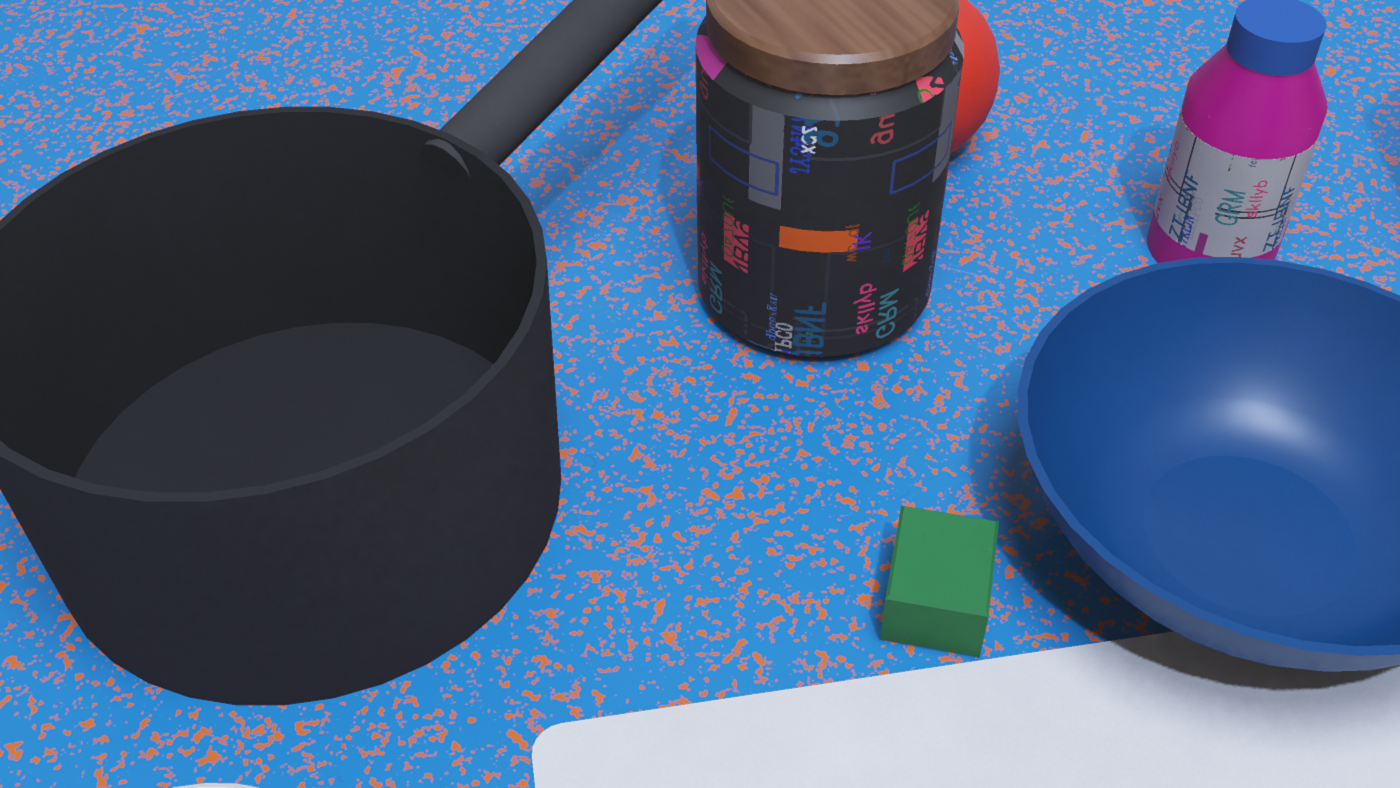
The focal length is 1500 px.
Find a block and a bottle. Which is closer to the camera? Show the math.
Block: at (940, 581), depth ≈ 44.2 cm
Bottle: at (1243, 138), depth ≈ 52.0 cm
Compare the depths: 44.2 < 52.0
Closer to the camera: block
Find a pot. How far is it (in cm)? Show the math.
Pixel: (289, 365)
Opposite edges: (288, 107), (456, 645)
Size in the image = √((456 − 288)² + (645 − 107)²) = 564 px
True size ≈ 18.4 cm
Distance from the camera = focal length × true size / size in the image = 1500 × 18.4 / 564 = 48.9 cm
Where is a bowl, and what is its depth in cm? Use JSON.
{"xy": [1230, 453], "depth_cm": 50.0}
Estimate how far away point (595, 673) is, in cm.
44.7
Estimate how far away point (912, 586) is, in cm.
44.1
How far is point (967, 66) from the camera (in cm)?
57.7
